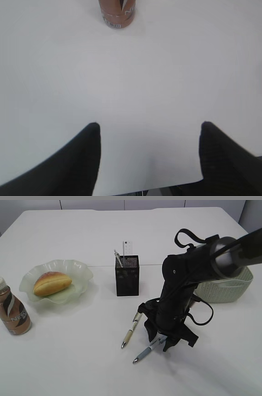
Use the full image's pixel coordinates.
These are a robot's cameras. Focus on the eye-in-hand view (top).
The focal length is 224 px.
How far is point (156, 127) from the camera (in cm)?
37.3
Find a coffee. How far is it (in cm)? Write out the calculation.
Position in the image: (116, 0)
Edges: (98, 3), (135, 3)
Size in the image = 135 - 98 = 37 px
Real size ≈ 5.4 cm
Distance = focal length * real size / size in the image = 224 * 5.4 / 37 = 32.7 cm
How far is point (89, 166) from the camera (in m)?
0.101
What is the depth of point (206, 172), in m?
0.108
